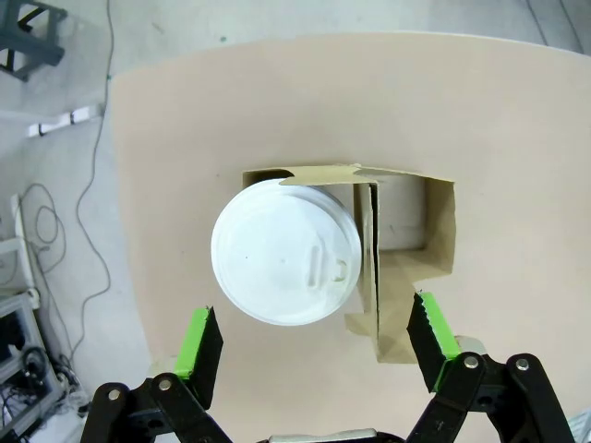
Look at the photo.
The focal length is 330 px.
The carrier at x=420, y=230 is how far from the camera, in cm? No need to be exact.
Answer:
Estimated at 35 cm.
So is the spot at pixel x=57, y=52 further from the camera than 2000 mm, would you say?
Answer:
No
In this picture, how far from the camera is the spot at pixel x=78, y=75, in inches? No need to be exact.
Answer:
The camera is 49 in from the spot at pixel x=78, y=75.
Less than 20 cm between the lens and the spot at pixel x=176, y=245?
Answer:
No
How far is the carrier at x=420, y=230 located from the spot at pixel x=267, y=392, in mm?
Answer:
277 mm or so.
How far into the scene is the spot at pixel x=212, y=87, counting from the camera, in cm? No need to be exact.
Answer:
Around 34 cm.
